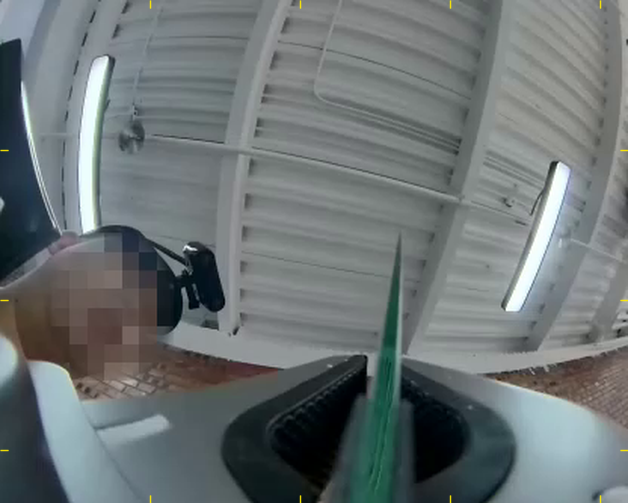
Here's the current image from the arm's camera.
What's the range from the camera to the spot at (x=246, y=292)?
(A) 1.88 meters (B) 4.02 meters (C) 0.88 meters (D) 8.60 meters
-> (A) 1.88 meters
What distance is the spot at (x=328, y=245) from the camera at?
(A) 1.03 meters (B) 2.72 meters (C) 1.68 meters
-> (C) 1.68 meters
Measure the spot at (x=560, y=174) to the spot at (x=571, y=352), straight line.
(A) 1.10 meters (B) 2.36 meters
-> (B) 2.36 meters
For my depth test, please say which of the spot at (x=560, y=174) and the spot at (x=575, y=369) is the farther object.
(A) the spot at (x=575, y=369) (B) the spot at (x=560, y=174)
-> (A) the spot at (x=575, y=369)
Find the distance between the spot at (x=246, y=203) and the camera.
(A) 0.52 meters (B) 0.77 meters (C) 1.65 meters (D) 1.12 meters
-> (C) 1.65 meters
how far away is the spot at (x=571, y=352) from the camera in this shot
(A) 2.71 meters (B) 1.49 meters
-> (B) 1.49 meters
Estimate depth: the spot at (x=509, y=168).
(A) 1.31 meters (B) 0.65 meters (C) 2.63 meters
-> (A) 1.31 meters
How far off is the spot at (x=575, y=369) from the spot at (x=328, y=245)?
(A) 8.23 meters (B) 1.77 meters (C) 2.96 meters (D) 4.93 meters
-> (C) 2.96 meters
